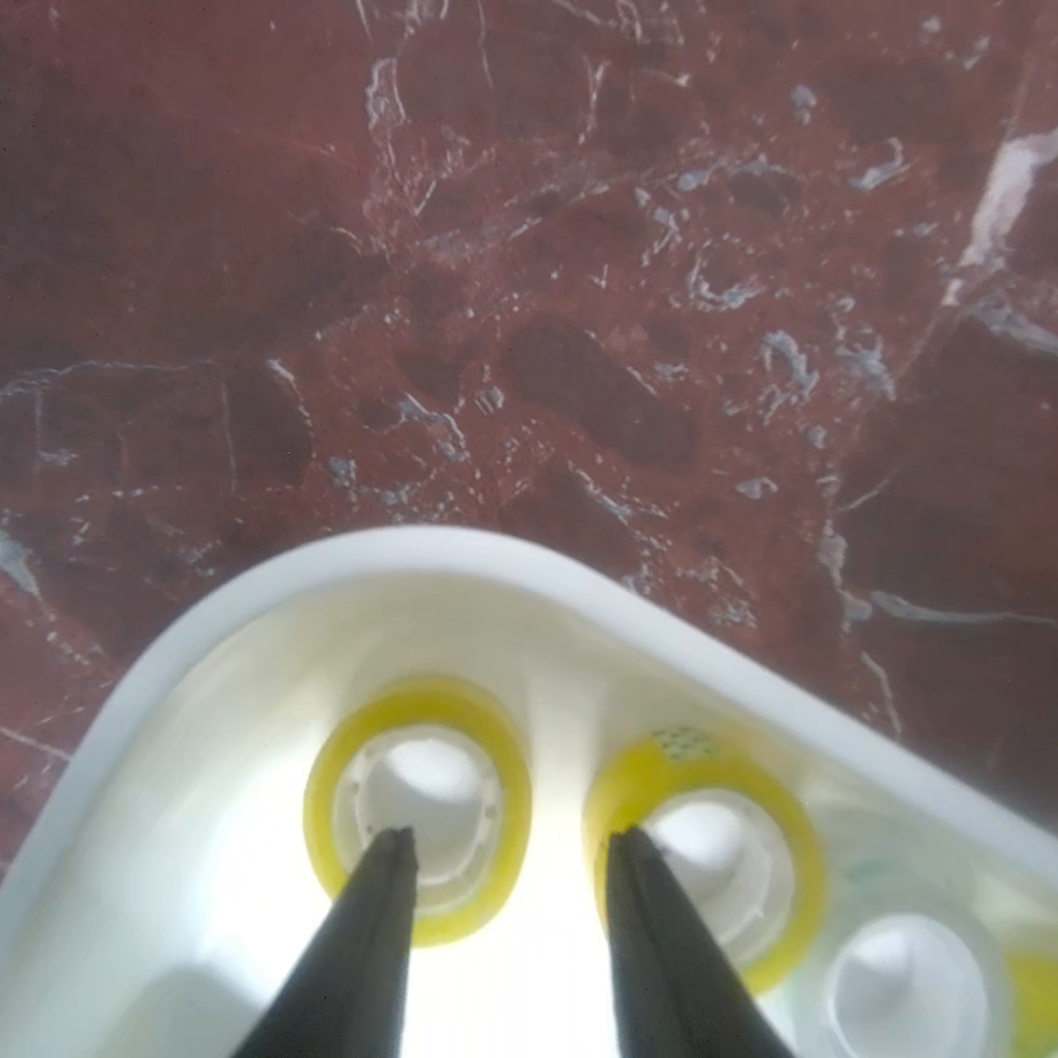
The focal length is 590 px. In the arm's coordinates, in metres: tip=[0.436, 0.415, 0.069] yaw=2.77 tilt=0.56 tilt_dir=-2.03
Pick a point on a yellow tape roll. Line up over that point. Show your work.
Yellow tape roll: at (473, 718)
Spot straight below the gripper: (506, 797)
Offset right in the picture: about -0.008 m
Offset up in the picture: about 0.014 m
Picture right, in the arm's axes = (cos(yaw), sin(yaw)) = (cos(2.77), sin(2.77)) = (-0.932, 0.363)
Picture up, in the arm's axes = (-sin(yaw), cos(yaw)) = (-0.363, -0.932)
Move = offset right * picture right + offset up * picture up = -0.008 * (-0.932, 0.363) + 0.014 * (-0.363, -0.932) = (0.002, -0.016) m
New position = tip + move = (0.436, 0.415) + (0.002, -0.016) = (0.438, 0.399) m
Distance to move = sqrt(0.002^2 + (-0.016)^2) = 0.016 m
Lined up before moving (within 0.02 m)? 0.016 < 0.02, so yes
